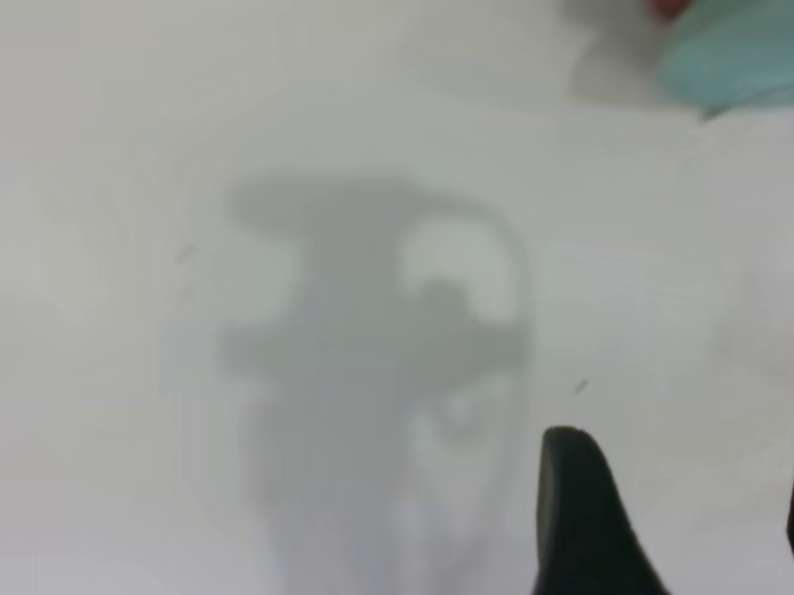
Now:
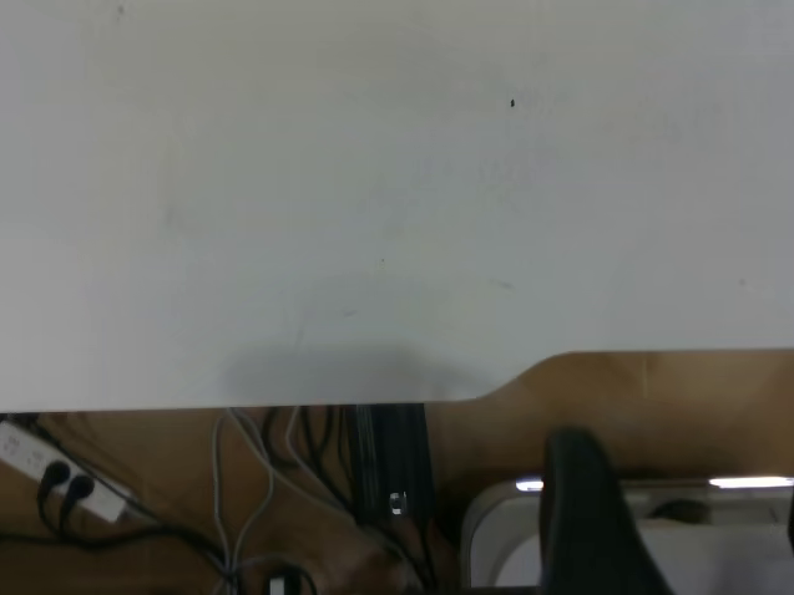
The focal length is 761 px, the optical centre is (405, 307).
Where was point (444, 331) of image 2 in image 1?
out of view
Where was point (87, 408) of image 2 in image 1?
out of view
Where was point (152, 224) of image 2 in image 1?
[210, 513]
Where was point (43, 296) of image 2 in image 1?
[106, 580]
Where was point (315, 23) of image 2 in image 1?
[371, 318]
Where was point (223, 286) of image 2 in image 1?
[277, 573]
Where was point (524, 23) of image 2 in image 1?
[577, 320]
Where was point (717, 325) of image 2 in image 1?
out of view
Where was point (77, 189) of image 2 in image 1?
[138, 479]
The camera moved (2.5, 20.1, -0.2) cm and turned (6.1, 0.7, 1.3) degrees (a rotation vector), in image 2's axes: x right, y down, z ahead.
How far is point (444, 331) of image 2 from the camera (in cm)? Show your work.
Same point in image 1: out of view, so can't triangulate
Depth by eye ≈ 40.2 cm
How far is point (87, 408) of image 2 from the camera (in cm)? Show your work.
Same point in image 1: out of view, so can't triangulate
Depth by eye ≈ 39.7 cm
